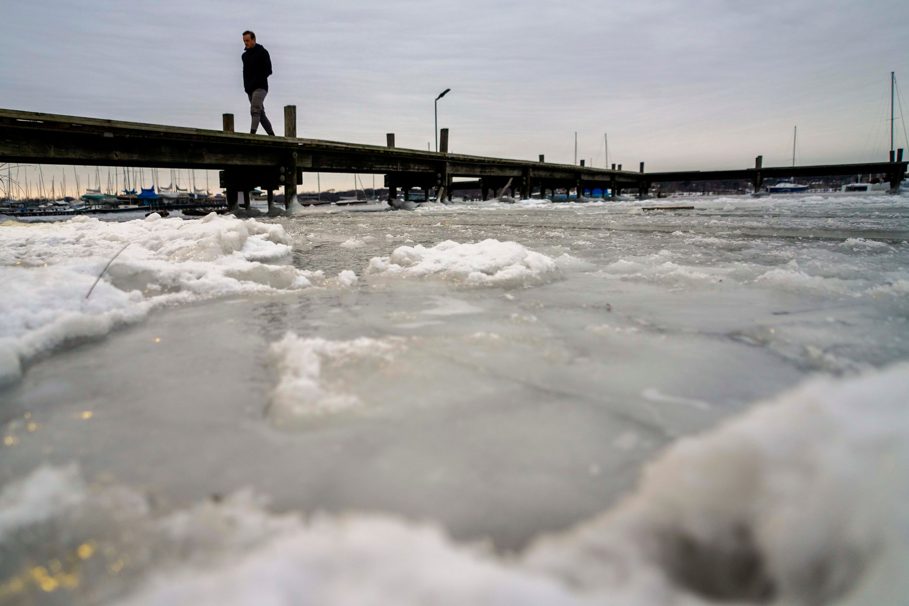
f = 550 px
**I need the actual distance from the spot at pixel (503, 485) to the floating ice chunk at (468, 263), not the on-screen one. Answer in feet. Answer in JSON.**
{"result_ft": 6.5}

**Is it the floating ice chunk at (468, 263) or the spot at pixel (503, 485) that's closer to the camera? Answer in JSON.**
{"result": "spot at pixel (503, 485)"}

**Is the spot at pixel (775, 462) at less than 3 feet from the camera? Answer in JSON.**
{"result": false}

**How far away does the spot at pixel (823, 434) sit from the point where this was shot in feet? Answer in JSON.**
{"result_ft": 5.6}

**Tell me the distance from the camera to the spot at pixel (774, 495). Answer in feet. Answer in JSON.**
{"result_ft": 5.4}

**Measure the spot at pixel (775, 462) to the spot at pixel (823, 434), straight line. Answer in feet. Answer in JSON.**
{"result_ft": 0.6}

